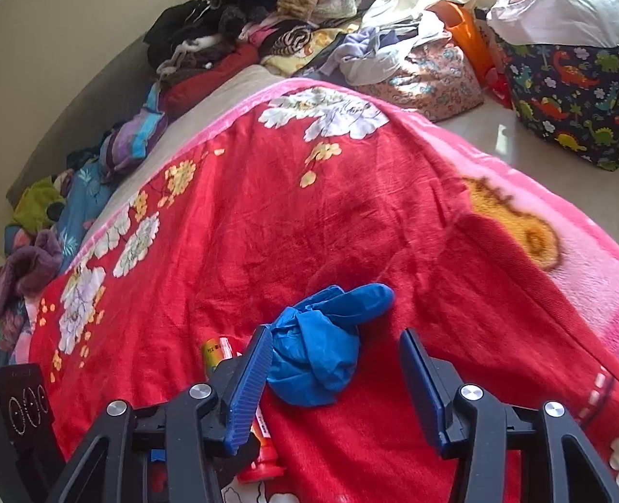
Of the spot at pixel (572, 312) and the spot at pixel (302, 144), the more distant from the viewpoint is the spot at pixel (302, 144).
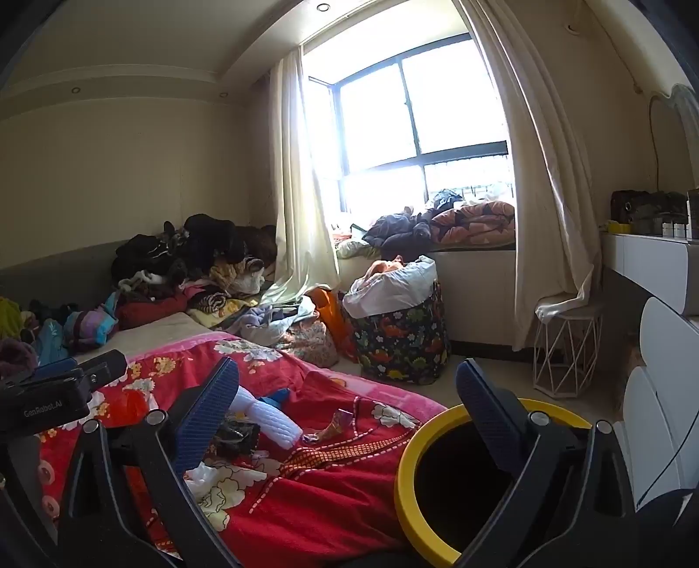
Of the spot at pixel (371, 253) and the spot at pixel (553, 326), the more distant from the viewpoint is the spot at pixel (371, 253).
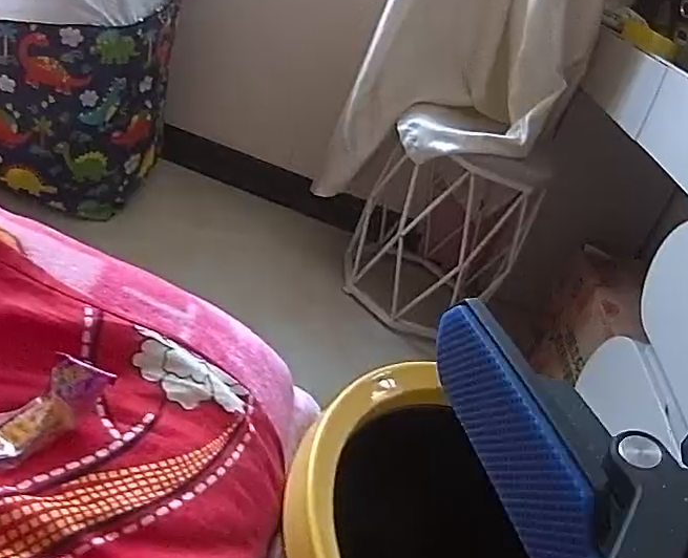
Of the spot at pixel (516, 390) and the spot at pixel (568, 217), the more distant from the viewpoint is the spot at pixel (568, 217).
